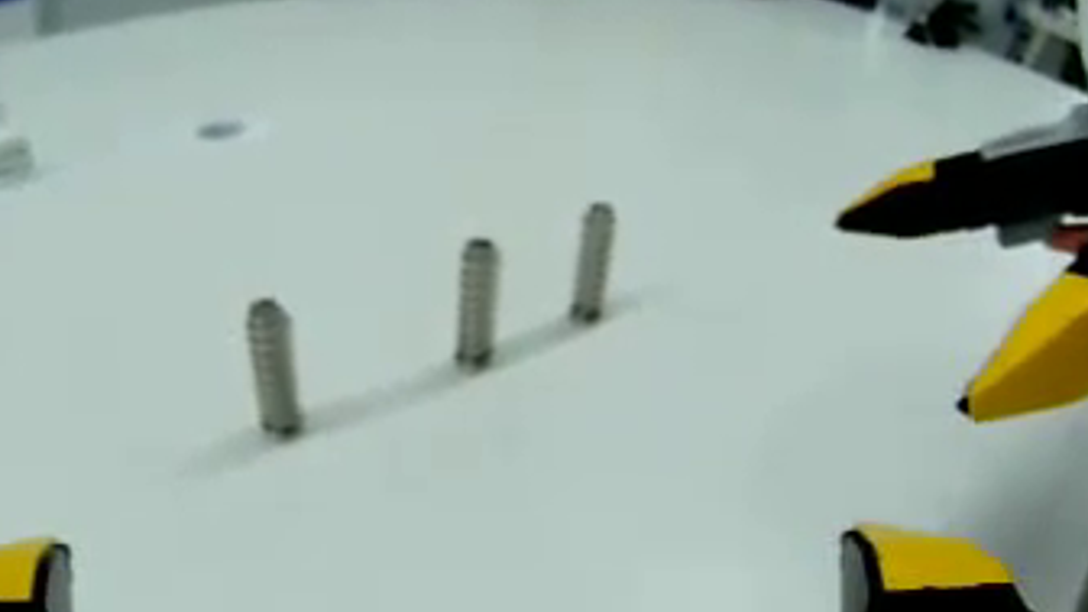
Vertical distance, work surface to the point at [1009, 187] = 116 millimeters.
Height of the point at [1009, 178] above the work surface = 119 millimeters.
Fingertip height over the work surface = 86 millimeters.
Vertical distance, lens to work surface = 192 millimeters.
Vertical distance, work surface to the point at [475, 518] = 0 millimeters.
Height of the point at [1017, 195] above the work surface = 114 millimeters.
